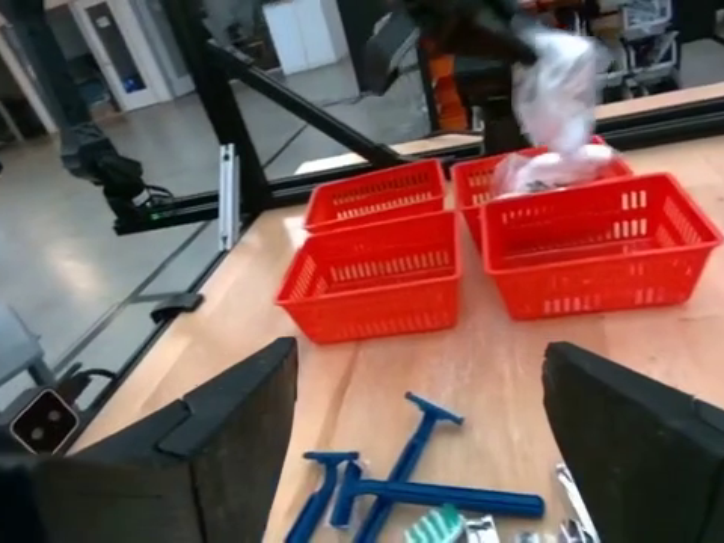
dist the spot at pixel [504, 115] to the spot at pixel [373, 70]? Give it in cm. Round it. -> 30
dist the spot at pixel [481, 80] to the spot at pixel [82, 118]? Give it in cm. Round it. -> 56
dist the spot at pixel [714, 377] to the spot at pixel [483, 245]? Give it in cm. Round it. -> 18
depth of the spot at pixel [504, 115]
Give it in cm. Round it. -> 59
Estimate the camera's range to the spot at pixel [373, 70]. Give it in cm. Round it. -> 34
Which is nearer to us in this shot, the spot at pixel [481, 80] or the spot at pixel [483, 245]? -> spot at pixel [483, 245]
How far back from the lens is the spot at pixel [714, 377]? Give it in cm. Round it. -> 29
